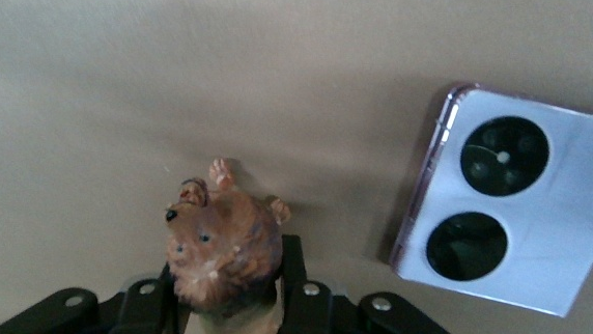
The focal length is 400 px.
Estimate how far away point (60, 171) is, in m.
0.18
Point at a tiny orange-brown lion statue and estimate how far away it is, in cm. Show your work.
Location: (225, 235)
Edge pixels: (168, 258), (278, 269)
Apparent size = sqrt((278 - 168)^2 + (269 - 258)^2) = 111 px
Physical size: about 3.3 cm
Distance from the camera = focal length * physical size / apparent size = 400 * 3.3 / 111 = 11.9 cm
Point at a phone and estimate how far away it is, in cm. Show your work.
Location: (497, 225)
Edge pixels: (482, 295), (533, 98)
Apparent size = sqrt((533 - 482)^2 + (295 - 98)^2) = 203 px
Physical size: about 8.3 cm
Distance from the camera = focal length * physical size / apparent size = 400 * 8.3 / 203 = 16.4 cm
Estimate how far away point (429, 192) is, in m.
0.16
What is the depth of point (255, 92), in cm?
16.8
